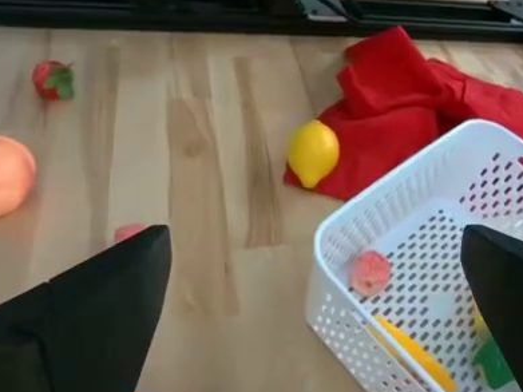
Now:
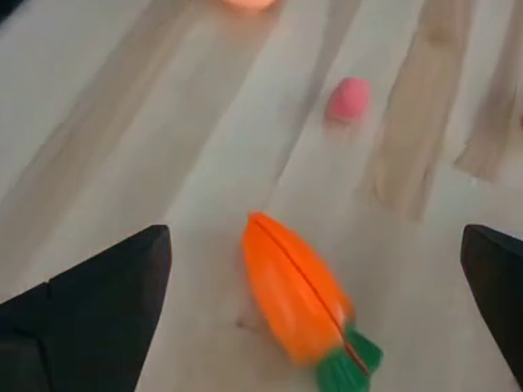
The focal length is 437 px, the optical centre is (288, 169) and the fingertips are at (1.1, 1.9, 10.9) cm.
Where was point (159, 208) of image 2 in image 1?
out of view
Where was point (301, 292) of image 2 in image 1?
out of view
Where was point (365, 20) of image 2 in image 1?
[122, 167]
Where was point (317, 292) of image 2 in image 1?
out of view
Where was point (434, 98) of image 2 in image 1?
[207, 201]
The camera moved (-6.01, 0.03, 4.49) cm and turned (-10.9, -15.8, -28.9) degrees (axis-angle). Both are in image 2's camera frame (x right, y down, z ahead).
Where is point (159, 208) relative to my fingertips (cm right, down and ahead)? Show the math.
Same point in image 1: out of view, so can't triangulate
Estimated depth ≈ 22.9 cm
Right of the camera = (x - centre x) · depth / focal length = (159 - 288) · 22.9 / 437 = -6.8 cm
Down from the camera = (y - centre y) · depth / focal length = (208 - 169) · 22.9 / 437 = 2.0 cm
Offset = (right, down, depth) - fingertips = (-6.8, 2.0, 22.9) - (1.1, 1.9, 10.9) = (-7.9, 0.1, 12.0) cm
Would closing now pinch that exact spot? no
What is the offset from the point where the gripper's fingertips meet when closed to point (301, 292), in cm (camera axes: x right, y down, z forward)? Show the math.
Same point in image 1: out of view, so can't triangulate
Estimated depth ≈ 19.2 cm
Right of the camera = (x - centre x) · depth / focal length = (301 - 288) · 19.2 / 437 = 0.6 cm
Down from the camera = (y - centre y) · depth / focal length = (292 - 169) · 19.2 / 437 = 5.4 cm
Offset = (right, down, depth) - fingertips = (0.6, 5.4, 19.2) - (1.1, 1.9, 10.9) = (-0.5, 3.5, 8.3) cm
Would closing now pinch that exact spot? no
